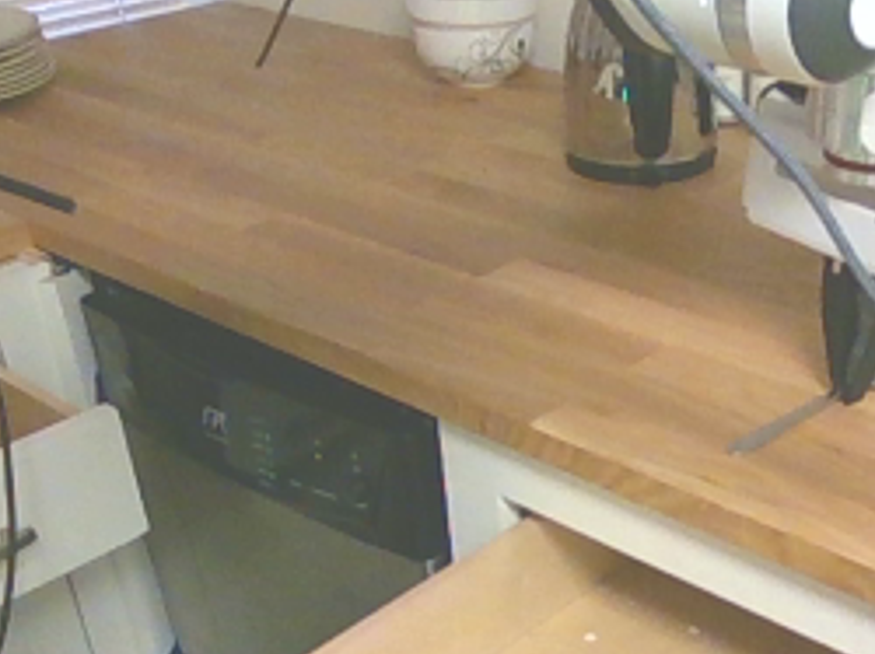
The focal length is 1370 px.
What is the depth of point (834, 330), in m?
0.881
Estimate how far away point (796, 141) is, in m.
0.844
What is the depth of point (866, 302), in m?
0.850
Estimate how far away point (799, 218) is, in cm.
86.4
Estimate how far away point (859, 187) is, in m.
0.818
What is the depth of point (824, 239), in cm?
85.2
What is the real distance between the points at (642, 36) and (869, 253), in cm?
19.0
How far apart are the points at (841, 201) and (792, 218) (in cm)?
4.7
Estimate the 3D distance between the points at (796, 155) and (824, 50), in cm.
17.9
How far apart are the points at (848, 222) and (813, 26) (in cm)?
18.3
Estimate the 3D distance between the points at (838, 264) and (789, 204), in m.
0.050
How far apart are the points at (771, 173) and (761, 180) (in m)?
0.011
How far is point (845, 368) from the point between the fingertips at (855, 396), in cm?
2.5
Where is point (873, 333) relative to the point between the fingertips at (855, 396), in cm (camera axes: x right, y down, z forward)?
0.4, -3.7, -4.3
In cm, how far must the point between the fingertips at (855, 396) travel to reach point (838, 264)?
9.3
